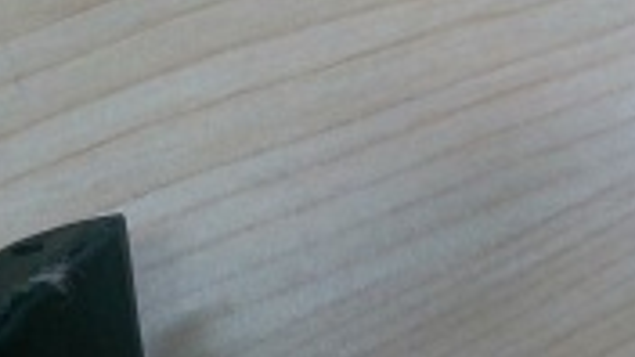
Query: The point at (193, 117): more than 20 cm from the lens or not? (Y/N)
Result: N
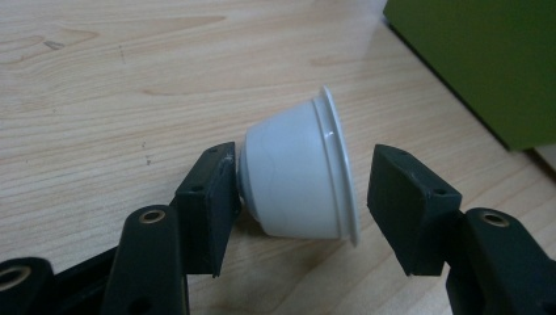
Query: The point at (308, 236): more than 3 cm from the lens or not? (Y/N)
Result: Y
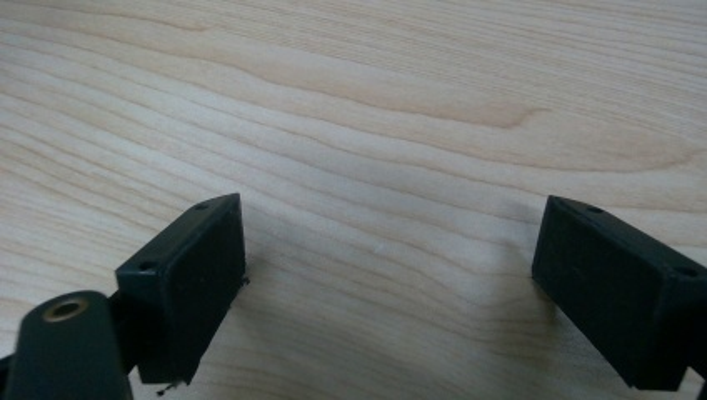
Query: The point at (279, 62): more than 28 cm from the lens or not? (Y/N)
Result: N
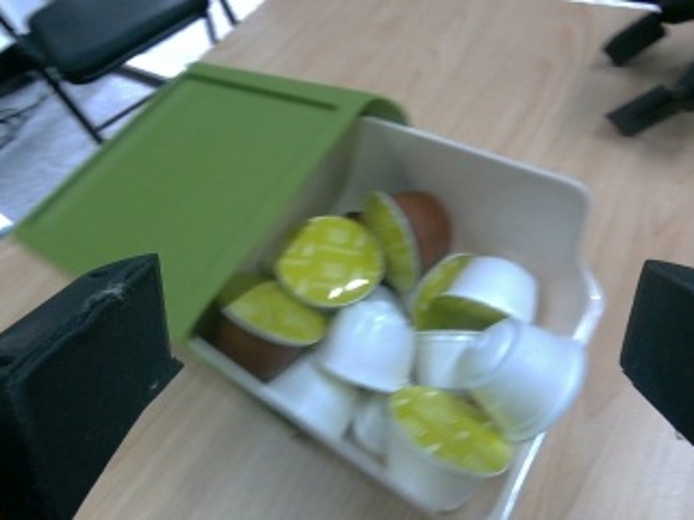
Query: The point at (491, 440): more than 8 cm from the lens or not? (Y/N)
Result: Y
